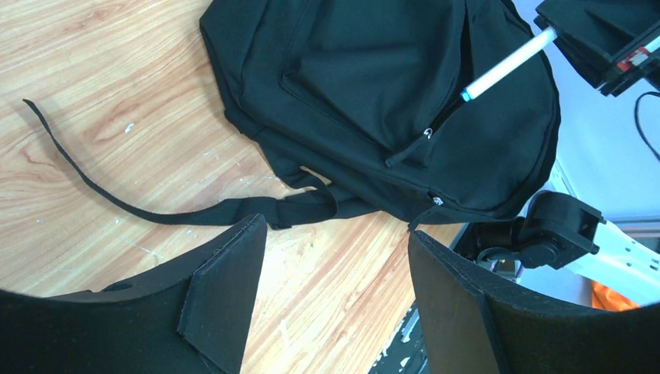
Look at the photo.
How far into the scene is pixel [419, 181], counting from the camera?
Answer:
Its depth is about 33.4 cm.
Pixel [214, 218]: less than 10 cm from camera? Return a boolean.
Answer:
False
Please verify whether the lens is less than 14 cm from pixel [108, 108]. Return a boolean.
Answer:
False
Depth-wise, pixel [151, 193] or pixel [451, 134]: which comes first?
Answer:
Should be pixel [151, 193].
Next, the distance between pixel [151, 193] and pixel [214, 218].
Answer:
About 5.8 cm.
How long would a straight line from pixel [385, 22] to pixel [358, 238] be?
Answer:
About 23.3 cm, straight-line.
